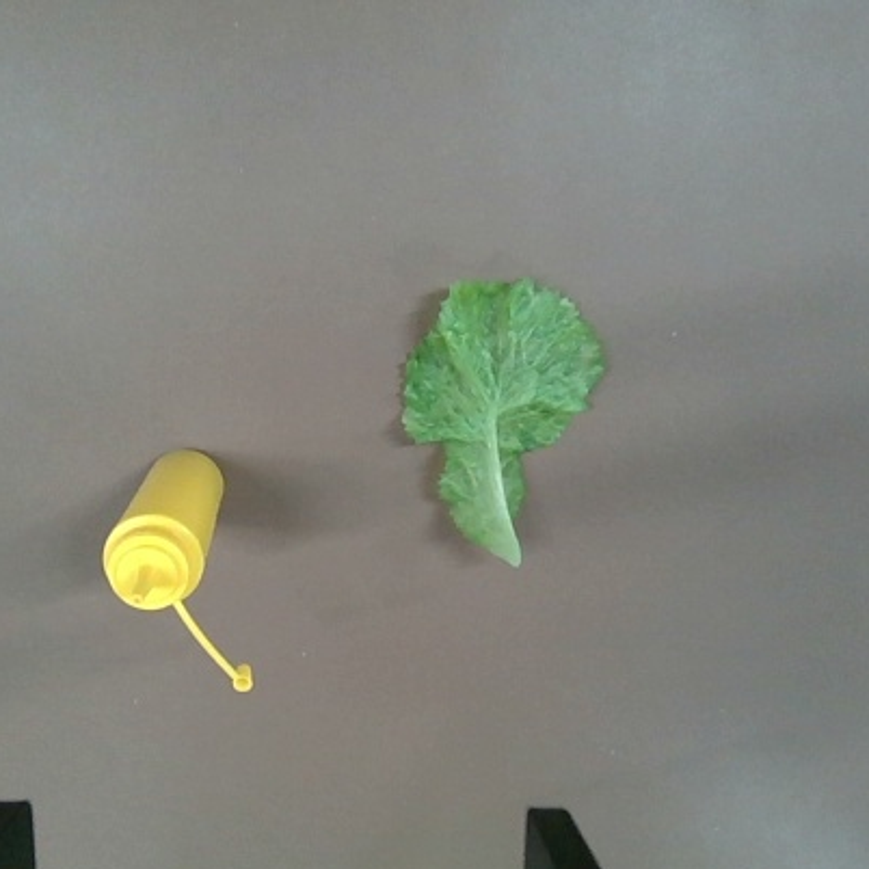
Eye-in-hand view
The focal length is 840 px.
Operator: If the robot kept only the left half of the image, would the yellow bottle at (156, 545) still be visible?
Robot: yes
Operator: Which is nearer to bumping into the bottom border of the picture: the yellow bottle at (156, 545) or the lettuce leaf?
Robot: the yellow bottle
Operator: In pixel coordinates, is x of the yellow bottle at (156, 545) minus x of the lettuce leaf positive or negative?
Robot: negative
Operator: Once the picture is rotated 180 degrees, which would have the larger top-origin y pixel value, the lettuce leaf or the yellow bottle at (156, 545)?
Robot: the lettuce leaf
